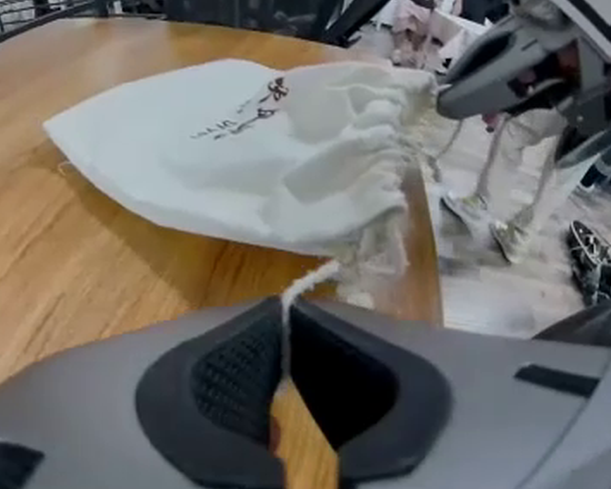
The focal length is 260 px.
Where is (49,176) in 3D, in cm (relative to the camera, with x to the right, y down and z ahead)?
(-20.8, -4.1, 14.9)

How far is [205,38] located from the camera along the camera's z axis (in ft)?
1.17

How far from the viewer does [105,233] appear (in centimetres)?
14.2

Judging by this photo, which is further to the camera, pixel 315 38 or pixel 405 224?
pixel 315 38

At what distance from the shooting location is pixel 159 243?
0.478ft

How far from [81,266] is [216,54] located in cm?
36.5

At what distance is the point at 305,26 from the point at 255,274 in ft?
1.97

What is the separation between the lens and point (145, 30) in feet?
1.18

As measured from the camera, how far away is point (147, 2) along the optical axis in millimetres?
1591

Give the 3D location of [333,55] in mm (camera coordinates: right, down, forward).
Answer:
(56, -333, 382)

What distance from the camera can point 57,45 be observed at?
0.933 feet

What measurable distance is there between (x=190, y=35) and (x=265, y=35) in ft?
0.51

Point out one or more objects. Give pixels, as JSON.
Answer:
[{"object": "bag", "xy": [255, 164]}]

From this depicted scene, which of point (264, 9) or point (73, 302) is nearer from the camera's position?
point (73, 302)

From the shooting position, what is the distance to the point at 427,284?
171mm

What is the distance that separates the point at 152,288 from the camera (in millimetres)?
134

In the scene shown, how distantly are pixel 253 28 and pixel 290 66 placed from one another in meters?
0.31

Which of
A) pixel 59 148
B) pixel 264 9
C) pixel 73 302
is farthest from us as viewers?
pixel 264 9
